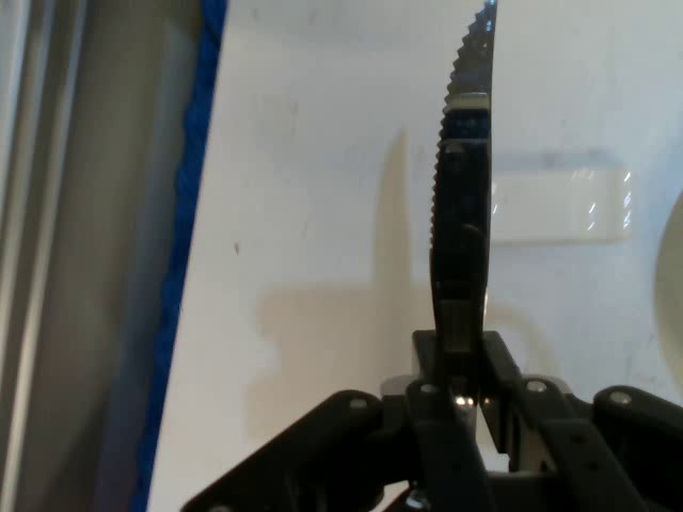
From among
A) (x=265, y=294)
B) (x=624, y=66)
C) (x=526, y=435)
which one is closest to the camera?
(x=526, y=435)

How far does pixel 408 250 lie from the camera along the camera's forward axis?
12.50 inches

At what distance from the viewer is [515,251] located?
12.02 inches

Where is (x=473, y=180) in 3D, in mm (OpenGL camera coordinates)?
(31, 18, -154)

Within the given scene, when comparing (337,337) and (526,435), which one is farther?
(337,337)

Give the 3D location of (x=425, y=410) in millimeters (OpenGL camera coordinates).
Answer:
(16, -31, -127)

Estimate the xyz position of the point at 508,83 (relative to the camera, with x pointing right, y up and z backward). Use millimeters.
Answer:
(78, 80, -304)

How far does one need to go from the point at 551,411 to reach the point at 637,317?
0.635 feet

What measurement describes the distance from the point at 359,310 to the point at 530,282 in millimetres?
84

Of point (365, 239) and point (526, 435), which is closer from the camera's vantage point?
point (526, 435)

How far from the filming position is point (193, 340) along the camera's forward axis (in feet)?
1.130

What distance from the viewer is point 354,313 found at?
0.324 metres

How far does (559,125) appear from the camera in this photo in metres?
0.299

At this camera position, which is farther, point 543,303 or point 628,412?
point 543,303

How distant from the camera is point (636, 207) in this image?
0.961ft

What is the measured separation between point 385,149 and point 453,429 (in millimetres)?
219

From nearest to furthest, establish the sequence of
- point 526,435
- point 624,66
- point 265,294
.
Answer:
1. point 526,435
2. point 624,66
3. point 265,294

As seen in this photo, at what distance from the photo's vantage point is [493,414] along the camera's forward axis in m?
0.153

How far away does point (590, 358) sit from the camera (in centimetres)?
30.0

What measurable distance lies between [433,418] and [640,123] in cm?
22.4

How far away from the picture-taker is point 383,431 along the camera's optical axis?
0.431ft

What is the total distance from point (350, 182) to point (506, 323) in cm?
10.2
